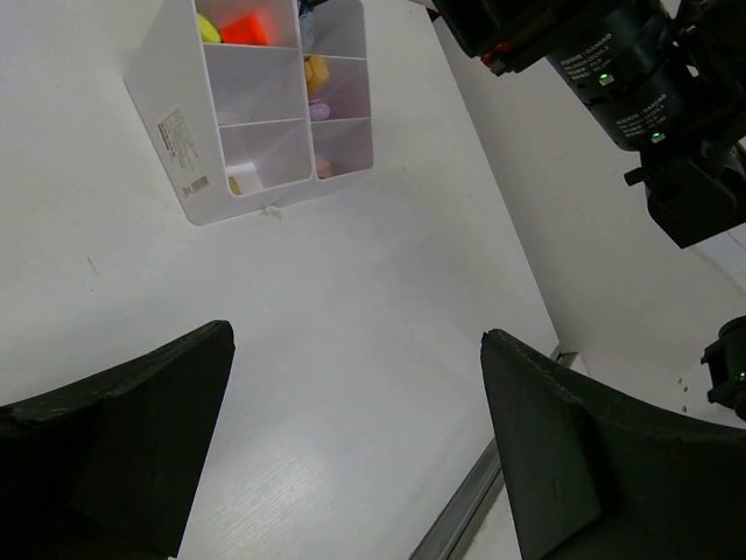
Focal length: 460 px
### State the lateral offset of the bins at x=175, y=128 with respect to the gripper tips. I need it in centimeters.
It's 15.2cm left.

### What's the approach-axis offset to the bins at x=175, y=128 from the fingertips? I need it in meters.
That'd be 0.238m.

